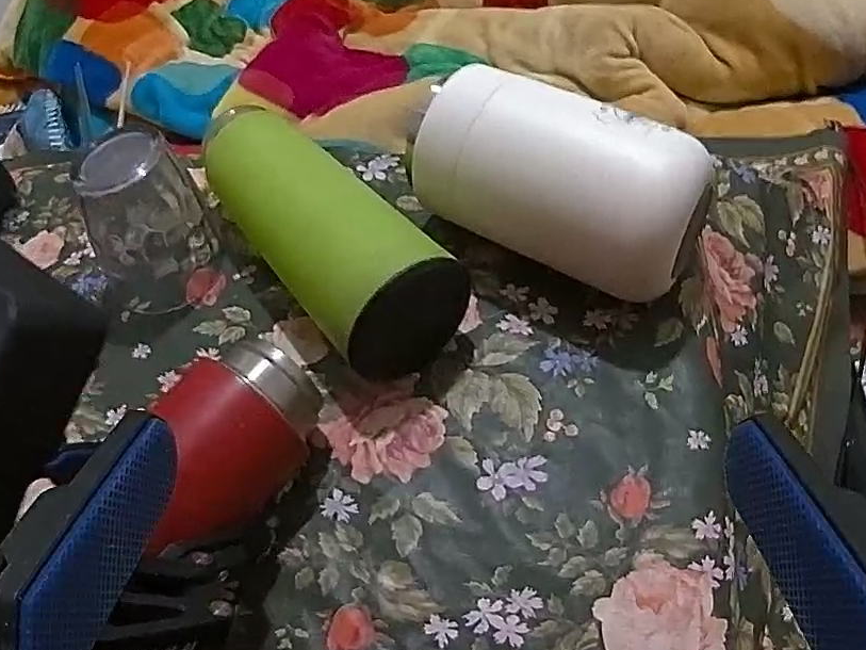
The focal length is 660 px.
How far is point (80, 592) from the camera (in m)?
0.074
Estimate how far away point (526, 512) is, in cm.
24.9
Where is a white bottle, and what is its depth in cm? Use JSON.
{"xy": [586, 189], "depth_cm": 27.7}
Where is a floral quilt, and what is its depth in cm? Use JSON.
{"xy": [521, 621], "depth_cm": 21.7}
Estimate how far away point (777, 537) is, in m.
0.090
